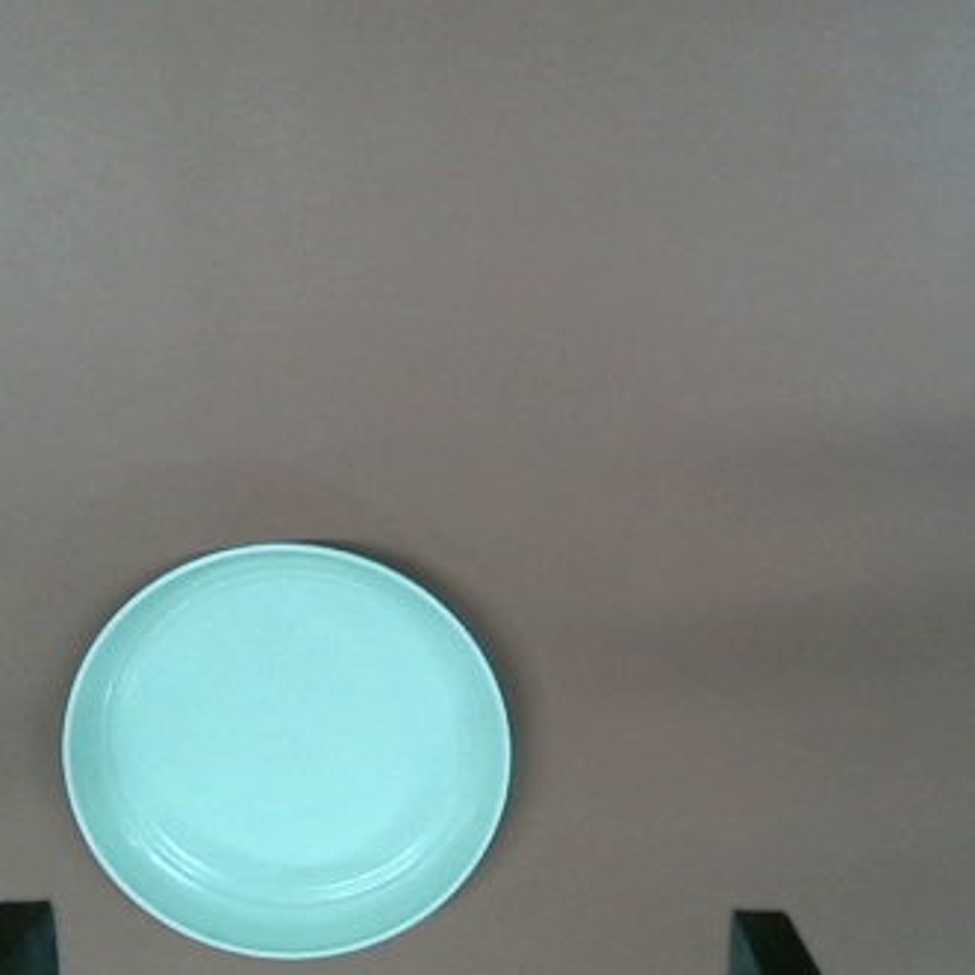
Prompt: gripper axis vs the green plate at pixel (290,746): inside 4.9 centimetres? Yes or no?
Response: no

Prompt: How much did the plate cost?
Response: The photo cannot show its price.

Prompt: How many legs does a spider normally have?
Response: Eight legs.

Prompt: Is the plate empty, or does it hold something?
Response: It is empty.

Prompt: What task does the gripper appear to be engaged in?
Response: Possibly approaching a plate, though this is unclear.

